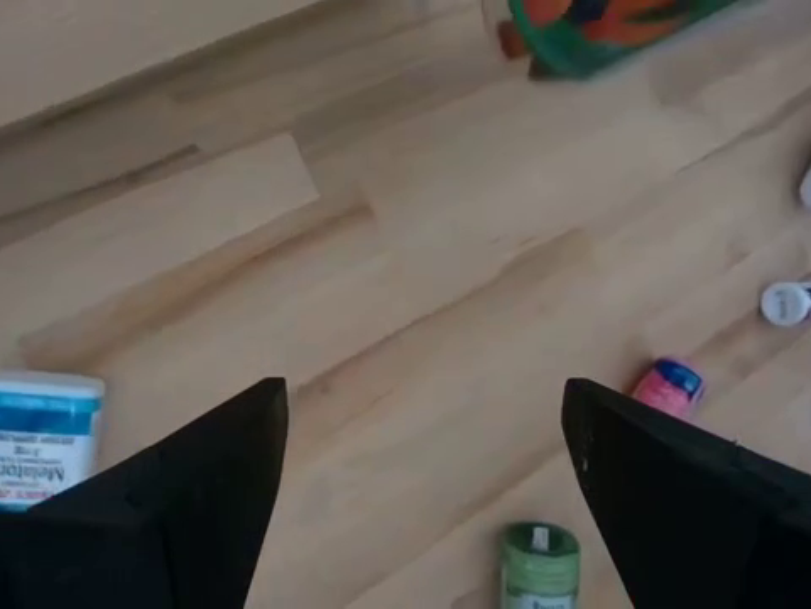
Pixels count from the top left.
how much do i slide the jaws over and up or down so they're lined up on the blue-labelled bottle
[mm]
=> Needs 166 mm left and 83 mm down to point at the blue-labelled bottle.
What forward distance along the gripper's axis separates the fingertips from the blue-labelled bottle, in mm?
=> That'd be 109 mm.
